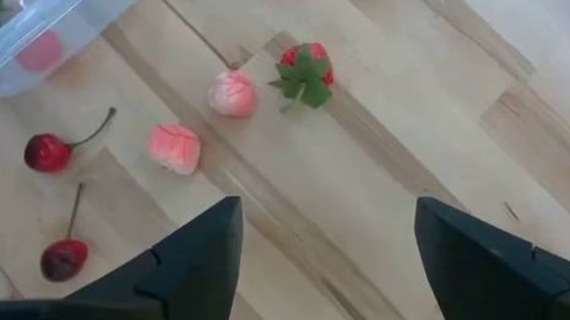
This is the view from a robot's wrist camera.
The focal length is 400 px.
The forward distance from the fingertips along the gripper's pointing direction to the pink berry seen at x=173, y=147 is 107mm.
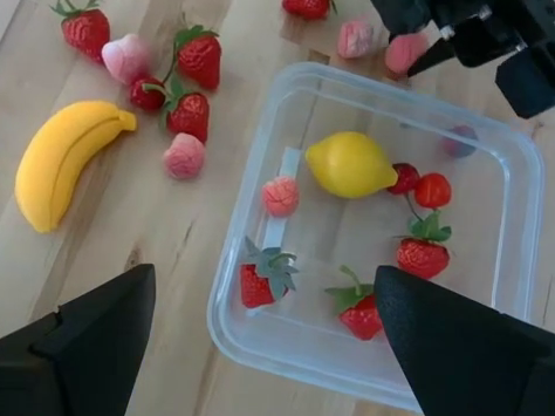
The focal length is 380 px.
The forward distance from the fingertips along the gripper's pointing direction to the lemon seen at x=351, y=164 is 139mm.
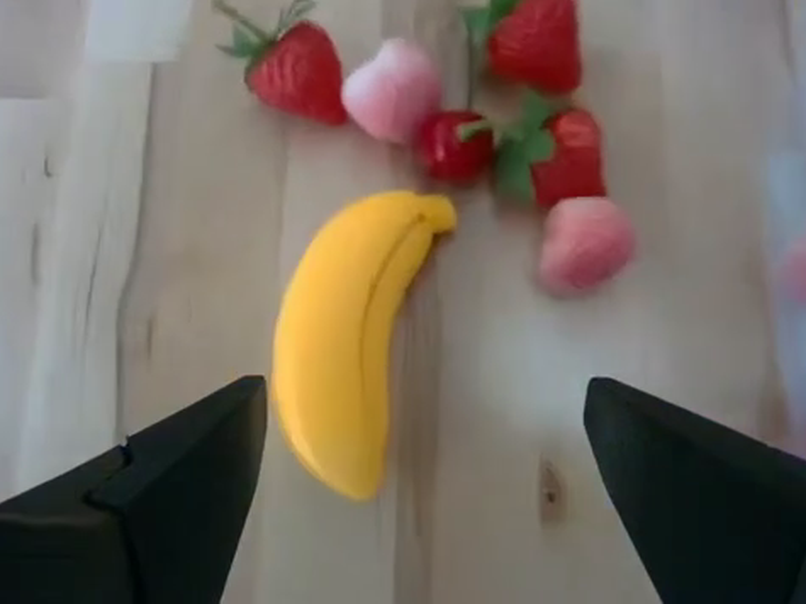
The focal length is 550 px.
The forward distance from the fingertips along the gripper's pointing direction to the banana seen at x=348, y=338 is 46mm.
